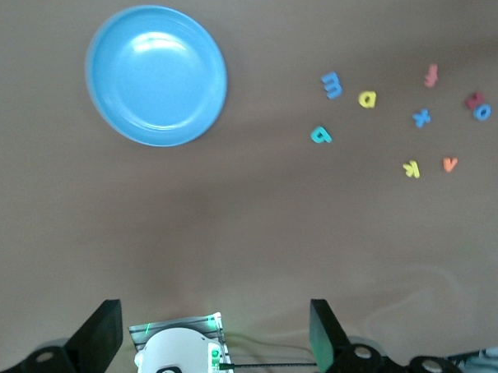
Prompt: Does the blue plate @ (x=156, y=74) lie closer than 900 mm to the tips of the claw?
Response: Yep.

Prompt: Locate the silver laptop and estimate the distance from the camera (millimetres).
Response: Not in this picture.

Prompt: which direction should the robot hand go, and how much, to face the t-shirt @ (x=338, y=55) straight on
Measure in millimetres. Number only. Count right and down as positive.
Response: Not in the image.

